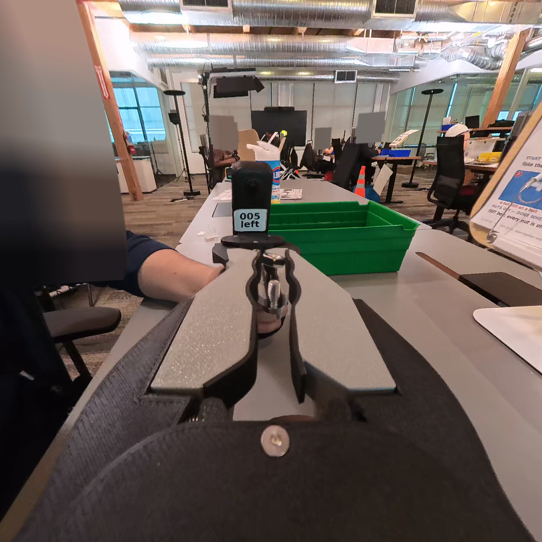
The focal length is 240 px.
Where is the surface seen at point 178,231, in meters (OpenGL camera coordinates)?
(-1.207, 0.499, -3.161)

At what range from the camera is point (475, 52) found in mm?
4867

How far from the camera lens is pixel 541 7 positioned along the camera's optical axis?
3.730 metres

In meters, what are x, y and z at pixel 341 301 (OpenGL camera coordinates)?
(0.028, -0.012, -0.093)

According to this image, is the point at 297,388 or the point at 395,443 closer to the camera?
the point at 395,443

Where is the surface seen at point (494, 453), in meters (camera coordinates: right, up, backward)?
(0.190, -0.155, -0.199)

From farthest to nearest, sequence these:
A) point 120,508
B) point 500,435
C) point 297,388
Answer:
point 500,435, point 297,388, point 120,508

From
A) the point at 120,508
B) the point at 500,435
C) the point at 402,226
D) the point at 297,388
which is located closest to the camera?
the point at 120,508

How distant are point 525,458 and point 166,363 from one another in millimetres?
303

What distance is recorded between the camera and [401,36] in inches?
195.27

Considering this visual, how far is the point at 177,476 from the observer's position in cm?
4.4

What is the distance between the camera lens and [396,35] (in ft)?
16.454

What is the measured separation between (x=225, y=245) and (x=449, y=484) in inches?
9.52

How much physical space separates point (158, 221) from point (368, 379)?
3.998m

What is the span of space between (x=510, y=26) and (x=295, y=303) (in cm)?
667.6

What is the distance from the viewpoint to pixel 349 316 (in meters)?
0.086

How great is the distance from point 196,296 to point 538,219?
1.226ft

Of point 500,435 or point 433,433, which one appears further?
point 500,435

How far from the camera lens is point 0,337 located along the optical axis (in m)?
0.259

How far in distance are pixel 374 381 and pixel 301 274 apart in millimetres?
55

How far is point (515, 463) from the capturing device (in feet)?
0.629

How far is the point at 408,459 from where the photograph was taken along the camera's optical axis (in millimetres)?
46
